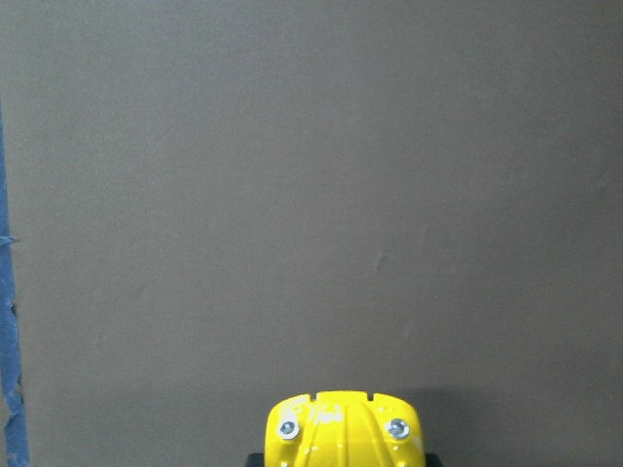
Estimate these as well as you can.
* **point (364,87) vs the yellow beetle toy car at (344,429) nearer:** yellow beetle toy car at (344,429)
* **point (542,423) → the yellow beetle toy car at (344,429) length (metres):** 0.104
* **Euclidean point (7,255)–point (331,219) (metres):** 0.144
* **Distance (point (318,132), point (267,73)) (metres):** 0.034
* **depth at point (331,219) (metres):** 0.189
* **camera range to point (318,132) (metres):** 0.190
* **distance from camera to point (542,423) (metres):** 0.182
